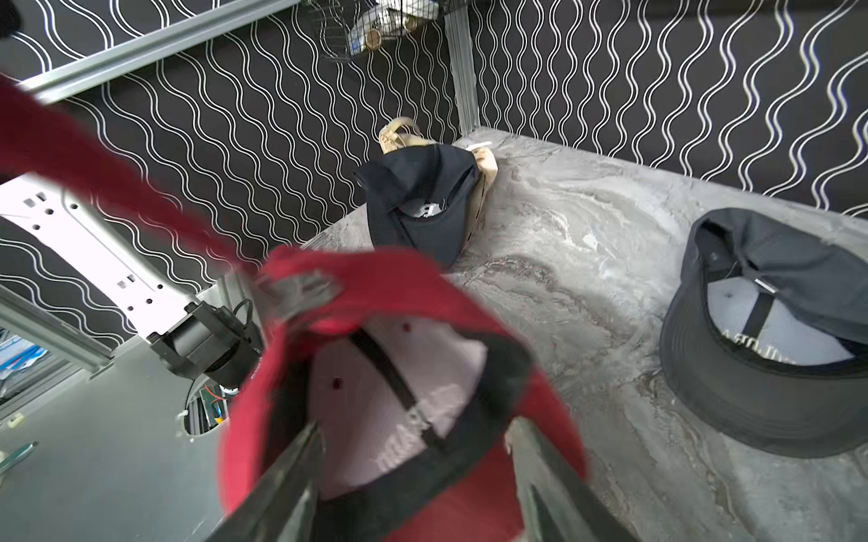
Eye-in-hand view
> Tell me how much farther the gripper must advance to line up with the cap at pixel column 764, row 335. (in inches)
That'd be 8.0 in.
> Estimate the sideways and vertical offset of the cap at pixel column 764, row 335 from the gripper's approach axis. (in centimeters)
Move 37.2 cm right and 12.4 cm down.
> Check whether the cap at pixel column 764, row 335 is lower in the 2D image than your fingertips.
No.
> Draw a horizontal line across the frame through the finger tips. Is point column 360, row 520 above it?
No.
